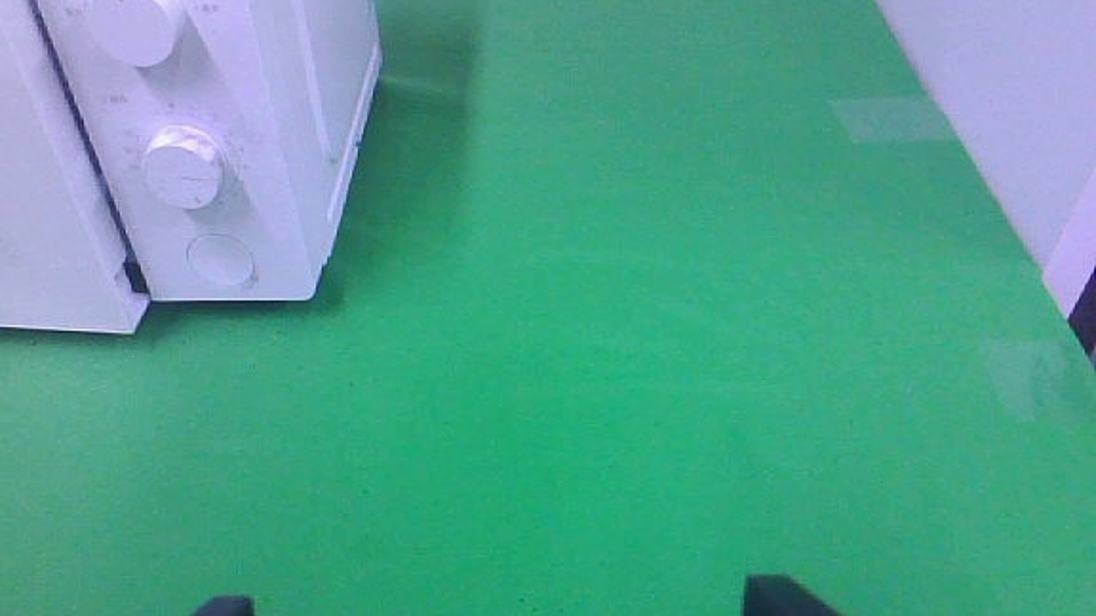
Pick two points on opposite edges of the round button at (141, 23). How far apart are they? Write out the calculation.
Physical size ≈ 3.9 cm
Edge pixels: (88, 23), (183, 23)
Size in the image = 183 - 88 = 95 px
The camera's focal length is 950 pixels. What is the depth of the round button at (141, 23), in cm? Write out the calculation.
Depth = focal length · physical size / size in the image = 950 · 3.9 / 95 = 39.0 cm
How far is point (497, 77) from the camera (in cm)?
73.1
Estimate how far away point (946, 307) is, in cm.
53.2
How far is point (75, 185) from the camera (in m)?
0.48
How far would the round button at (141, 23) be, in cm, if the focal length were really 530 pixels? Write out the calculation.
Depth = focal length · physical size / size in the image = 530 · 3.9 / 95 = 21.8 cm
